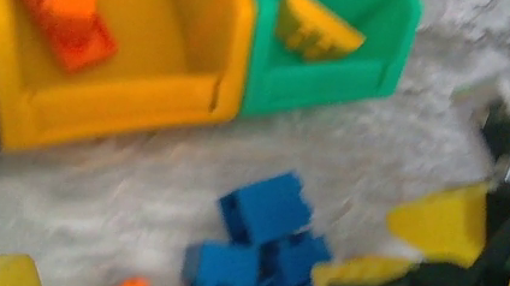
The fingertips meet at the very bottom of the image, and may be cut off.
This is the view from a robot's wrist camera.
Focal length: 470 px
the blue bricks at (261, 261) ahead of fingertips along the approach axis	12.7 centimeters
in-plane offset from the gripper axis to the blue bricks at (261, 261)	left by 0.6 centimeters, down by 11.7 centimeters
